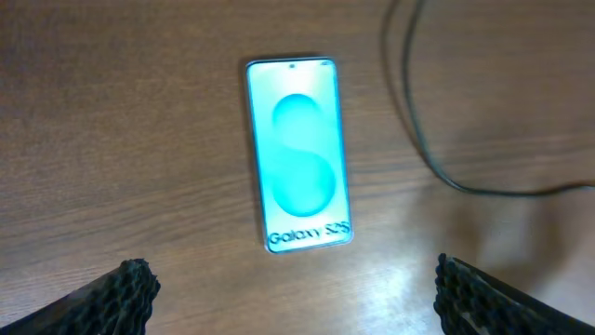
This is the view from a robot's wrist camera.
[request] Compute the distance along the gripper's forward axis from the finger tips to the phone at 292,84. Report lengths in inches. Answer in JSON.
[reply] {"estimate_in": 6.4}
